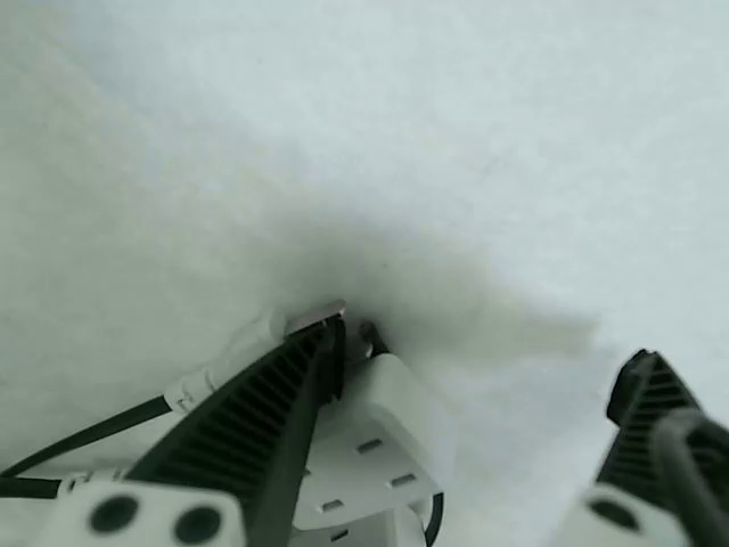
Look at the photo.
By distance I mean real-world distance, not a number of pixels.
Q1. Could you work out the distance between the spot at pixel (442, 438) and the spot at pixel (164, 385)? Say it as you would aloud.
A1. nine centimetres

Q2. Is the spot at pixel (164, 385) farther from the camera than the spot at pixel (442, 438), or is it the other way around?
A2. the spot at pixel (164, 385)

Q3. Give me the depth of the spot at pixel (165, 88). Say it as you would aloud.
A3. eleven centimetres

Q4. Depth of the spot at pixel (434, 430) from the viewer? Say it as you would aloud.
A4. fourteen centimetres

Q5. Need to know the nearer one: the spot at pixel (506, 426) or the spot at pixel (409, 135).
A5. the spot at pixel (409, 135)

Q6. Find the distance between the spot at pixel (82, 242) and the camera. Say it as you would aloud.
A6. fourteen centimetres

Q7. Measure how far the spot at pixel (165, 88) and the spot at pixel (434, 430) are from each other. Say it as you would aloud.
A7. eleven centimetres

